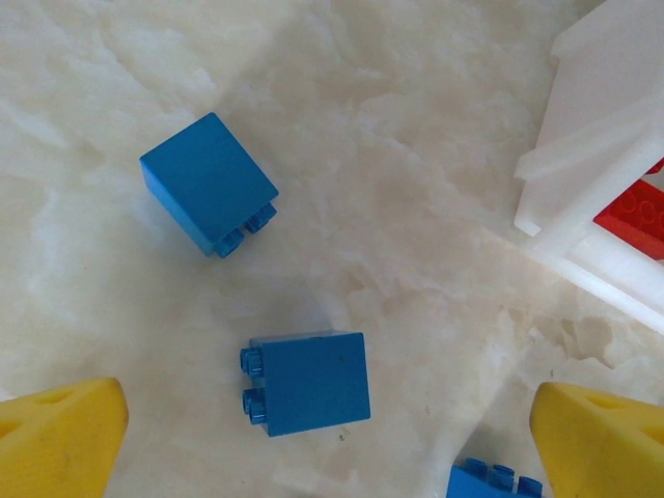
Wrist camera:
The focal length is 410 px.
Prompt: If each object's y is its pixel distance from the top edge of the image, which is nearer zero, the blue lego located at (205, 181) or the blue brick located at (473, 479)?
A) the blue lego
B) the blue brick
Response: A

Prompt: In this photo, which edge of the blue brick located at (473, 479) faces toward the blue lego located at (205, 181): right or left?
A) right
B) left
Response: B

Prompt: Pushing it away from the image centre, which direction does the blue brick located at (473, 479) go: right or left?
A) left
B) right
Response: B

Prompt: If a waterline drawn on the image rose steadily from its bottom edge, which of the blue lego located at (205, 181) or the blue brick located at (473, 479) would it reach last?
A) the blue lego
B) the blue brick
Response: A

